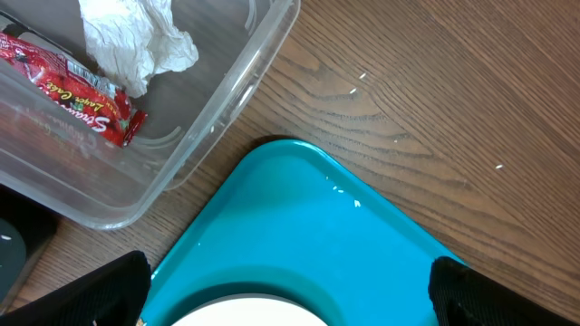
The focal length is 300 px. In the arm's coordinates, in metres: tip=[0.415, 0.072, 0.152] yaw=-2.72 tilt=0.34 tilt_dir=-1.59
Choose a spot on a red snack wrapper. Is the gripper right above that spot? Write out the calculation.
Red snack wrapper: at (83, 91)
Going straight down, the gripper lands at: (261, 177)
Error right in the image ~ -0.118 m
Error up in the image ~ 0.064 m
Image right, in the arm's axes = (cos(yaw), sin(yaw)) = (cos(-2.72), sin(-2.72)) = (-0.912, -0.409)
Image up, in the arm's axes = (-sin(yaw), cos(yaw)) = (0.409, -0.912)
Move = error right * image right + error up * image up = -0.118 * (-0.912, -0.409) + 0.064 * (0.409, -0.912) = (0.134, -0.010) m
Goal = tip + move = (0.415, 0.072) + (0.134, -0.010) = (0.549, 0.062) m
Length of the move = sqrt(0.134**2 + (-0.010)**2) = 0.134 m
Lined up (within 0.02 m)? 0.134 >= 0.02, so no
